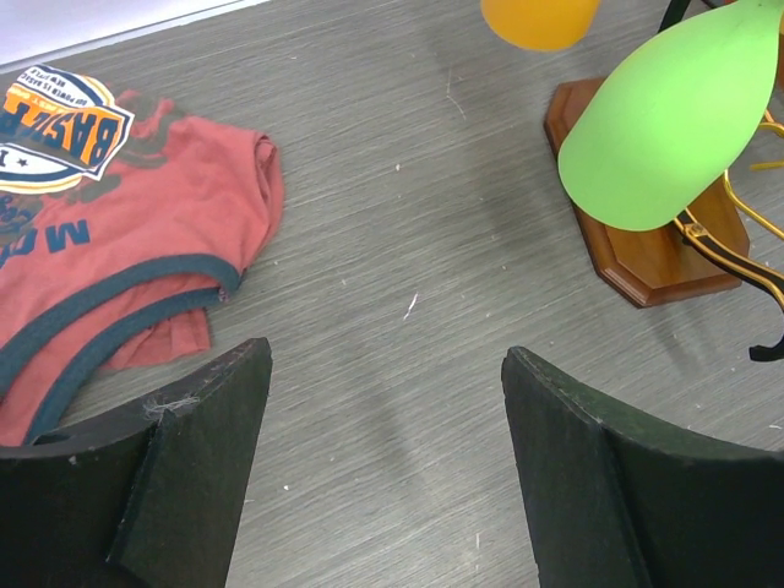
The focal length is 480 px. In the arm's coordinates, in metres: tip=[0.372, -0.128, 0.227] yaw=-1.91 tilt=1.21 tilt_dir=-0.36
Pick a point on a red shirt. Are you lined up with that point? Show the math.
Red shirt: at (135, 233)
Going straight down, the gripper lands at: (373, 412)
Error right in the image ≈ -0.178 m
Error up in the image ≈ 0.122 m
Image right, in the arm's axes = (cos(yaw), sin(yaw)) = (cos(-1.91), sin(-1.91)) = (-0.333, -0.943)
Image up, in the arm's axes = (-sin(yaw), cos(yaw)) = (0.943, -0.333)
Move = error right × image right + error up × image up = -0.178 × (-0.333, -0.943) + 0.122 × (0.943, -0.333) = (0.174, 0.127) m
Goal = tip + move = (0.372, -0.128) + (0.174, 0.127) = (0.546, -0.001) m
Length of the move = √(0.174² + 0.127²) = 0.215 m
Lined up (within 0.02 m)? 0.215 ≥ 0.02, so no
